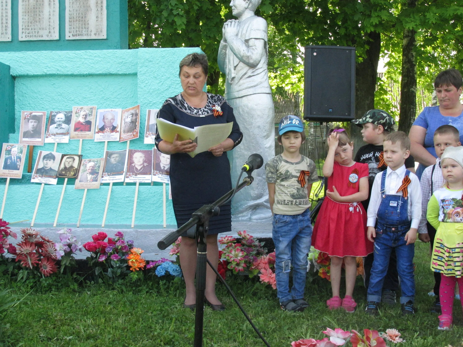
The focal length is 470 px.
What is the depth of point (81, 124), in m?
5.383
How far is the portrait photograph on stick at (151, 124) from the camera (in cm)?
516.8
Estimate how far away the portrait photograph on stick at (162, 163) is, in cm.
510.2
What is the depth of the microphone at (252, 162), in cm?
229.3
